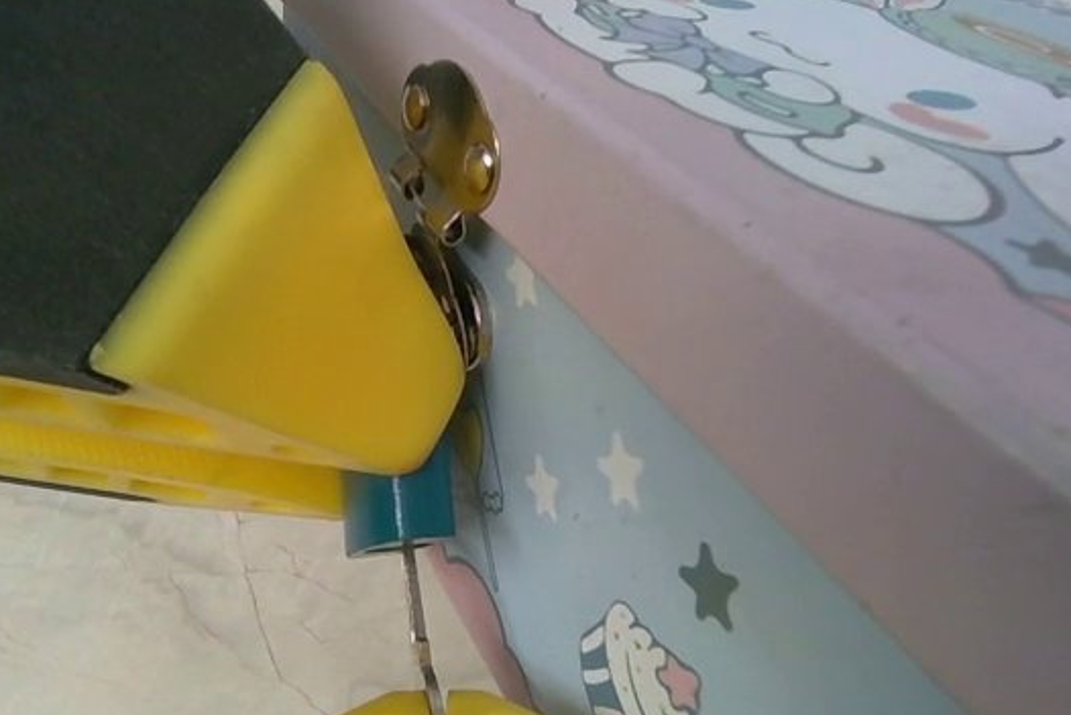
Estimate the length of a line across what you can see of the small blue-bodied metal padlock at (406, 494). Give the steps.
Real size ≈ 1.4 cm
Edges: (346, 504), (453, 487)
Size in pixels = √((453 − 346)² + (504 − 487)²) = 108 px
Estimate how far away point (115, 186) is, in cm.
6.4
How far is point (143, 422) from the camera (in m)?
0.08
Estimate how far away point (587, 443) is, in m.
0.08
